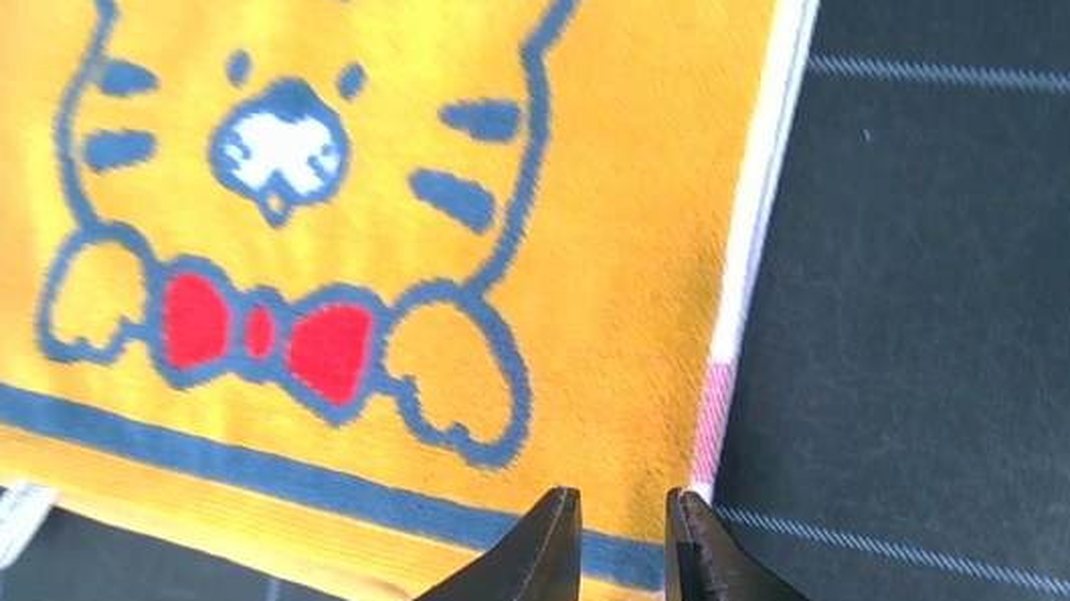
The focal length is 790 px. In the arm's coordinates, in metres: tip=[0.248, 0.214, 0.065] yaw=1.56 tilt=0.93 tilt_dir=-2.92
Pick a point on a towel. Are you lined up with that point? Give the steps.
Towel: at (359, 249)
Where the gripper would land, going straight down: (672, 500)
Gap right in the image ≈ -0.085 m
Gap up in the image ≈ 0.064 m
Image right, in the arm's axes = (cos(yaw), sin(yaw)) = (cos(1.56), sin(1.56)) = (0.011, 1.000)
Image up, in the arm's axes = (-sin(yaw), cos(yaw)) = (-1.000, 0.011)
Move = gap right · image right + gap up · image up = -0.085 · (0.011, 1.000) + 0.064 · (-1.000, 0.011) = (-0.065, -0.084) m
Goal = tip + move = (0.248, 0.214) + (-0.065, -0.084) = (0.183, 0.130) m
Length of the move = √((-0.065)² + (-0.084)²) = 0.106 m
Lined up (within 0.02 m)? 0.106 ≥ 0.02, so no
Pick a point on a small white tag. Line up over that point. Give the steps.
Small white tag: at (13, 521)
Where the gripper would land, going straight down: (672, 500)
Gap right in the image ≈ -0.204 m
Gap up in the image ≈ -0.012 m
Image right, in the arm's axes = (cos(yaw), sin(yaw)) = (cos(1.56), sin(1.56)) = (0.011, 1.000)
Image up, in the arm's axes = (-sin(yaw), cos(yaw)) = (-1.000, 0.011)
Move = gap right · image right + gap up · image up = -0.204 · (0.011, 1.000) + (-0.012) · (-1.000, 0.011) = (0.010, -0.204) m
Goal = tip + move = (0.248, 0.214) + (0.010, -0.204) = (0.258, 0.010) m
Length of the move = √(0.010² + (-0.204)²) = 0.204 m
Lined up before the move (within 0.02 m)? 0.204 ≥ 0.02, so no
